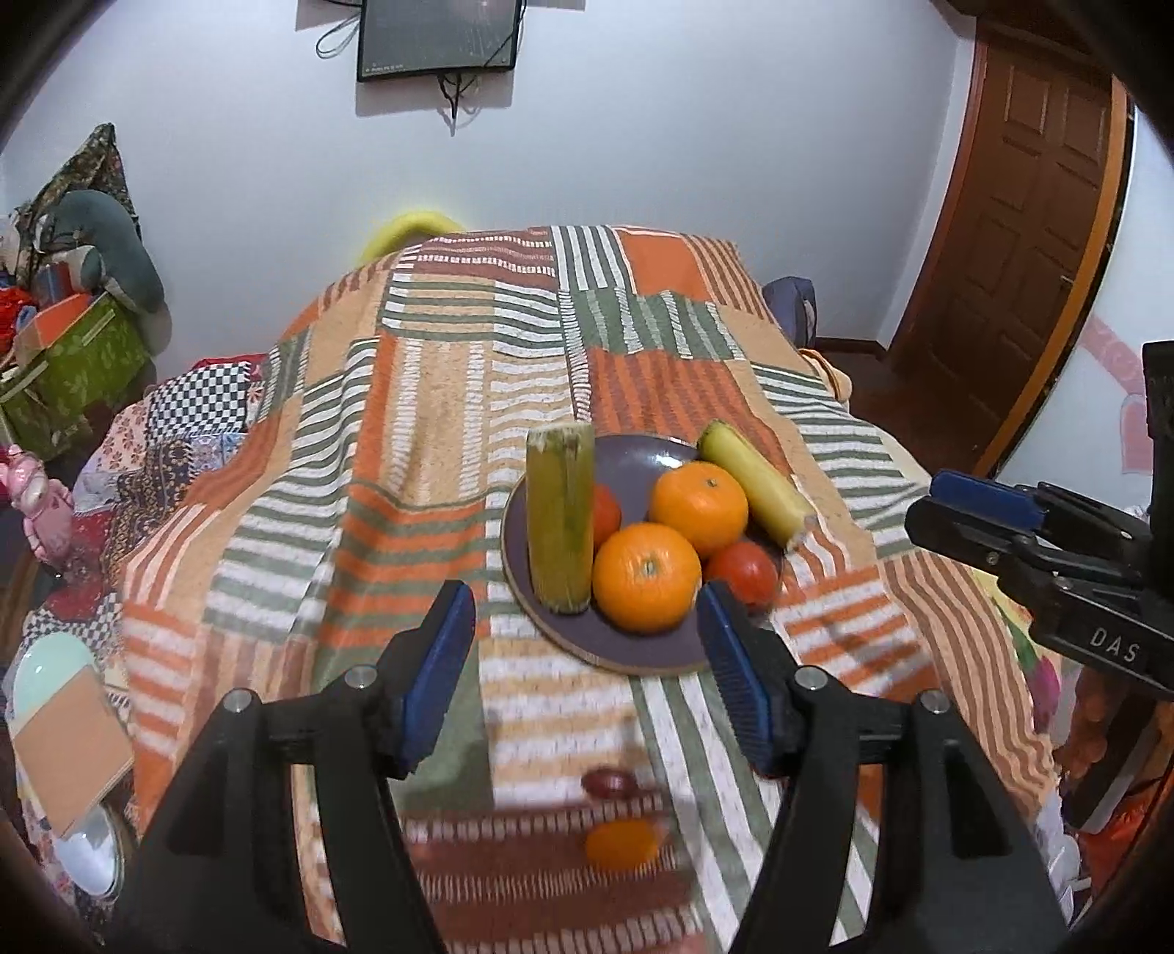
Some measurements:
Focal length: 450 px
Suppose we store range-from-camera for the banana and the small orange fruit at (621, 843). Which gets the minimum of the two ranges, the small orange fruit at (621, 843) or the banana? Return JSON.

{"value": "the small orange fruit"}

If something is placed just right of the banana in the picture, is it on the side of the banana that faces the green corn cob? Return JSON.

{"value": "no"}

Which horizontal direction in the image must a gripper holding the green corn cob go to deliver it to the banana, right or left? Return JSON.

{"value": "right"}

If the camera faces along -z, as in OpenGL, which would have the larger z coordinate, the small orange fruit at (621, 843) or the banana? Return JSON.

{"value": "the small orange fruit"}

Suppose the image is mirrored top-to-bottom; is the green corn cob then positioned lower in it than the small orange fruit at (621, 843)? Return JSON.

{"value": "yes"}

